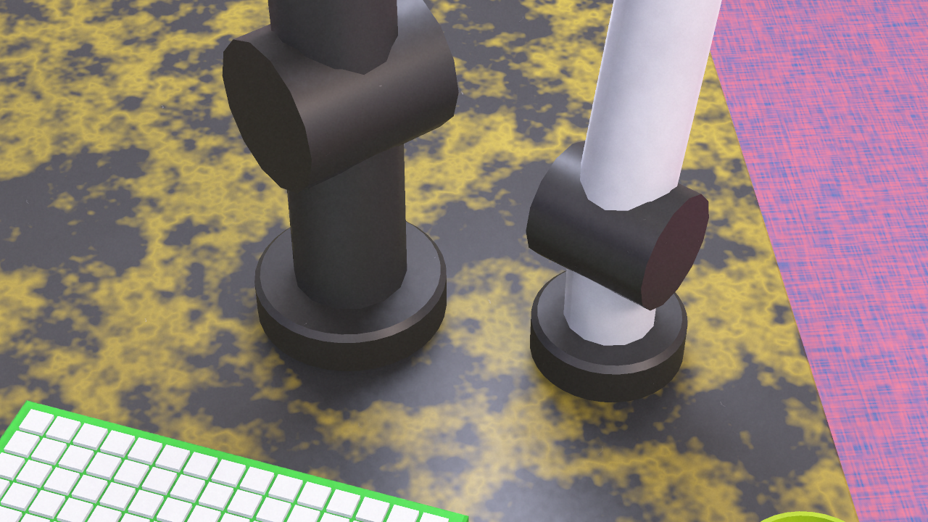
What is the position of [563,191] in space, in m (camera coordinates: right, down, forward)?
(0.062, -0.043, 1.034)

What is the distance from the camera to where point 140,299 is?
1170 millimetres

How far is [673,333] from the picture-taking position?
1099 millimetres

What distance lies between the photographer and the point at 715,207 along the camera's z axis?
1.243 metres

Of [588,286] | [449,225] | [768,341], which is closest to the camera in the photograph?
[588,286]

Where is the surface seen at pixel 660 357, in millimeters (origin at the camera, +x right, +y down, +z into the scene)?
(128, 62, 1086)

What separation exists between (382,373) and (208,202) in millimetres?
219

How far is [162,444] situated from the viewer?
3.452ft

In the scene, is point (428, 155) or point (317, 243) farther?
point (428, 155)

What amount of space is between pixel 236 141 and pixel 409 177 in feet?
0.465

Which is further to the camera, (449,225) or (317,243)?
(449,225)

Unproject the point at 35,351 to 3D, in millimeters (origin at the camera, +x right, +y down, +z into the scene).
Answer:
(-290, 62, 1132)

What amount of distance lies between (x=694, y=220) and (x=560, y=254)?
0.087 m

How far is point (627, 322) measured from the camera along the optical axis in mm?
1077

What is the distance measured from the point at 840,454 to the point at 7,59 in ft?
3.325

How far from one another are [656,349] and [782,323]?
117mm

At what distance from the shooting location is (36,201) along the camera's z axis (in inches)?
48.99

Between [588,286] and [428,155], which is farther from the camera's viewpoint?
[428,155]

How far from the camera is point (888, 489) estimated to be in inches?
72.24

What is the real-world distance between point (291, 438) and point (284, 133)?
0.207 m

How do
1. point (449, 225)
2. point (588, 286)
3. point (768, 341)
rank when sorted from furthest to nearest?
point (449, 225)
point (768, 341)
point (588, 286)

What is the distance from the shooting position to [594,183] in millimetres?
1020

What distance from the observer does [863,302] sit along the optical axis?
204.6 cm
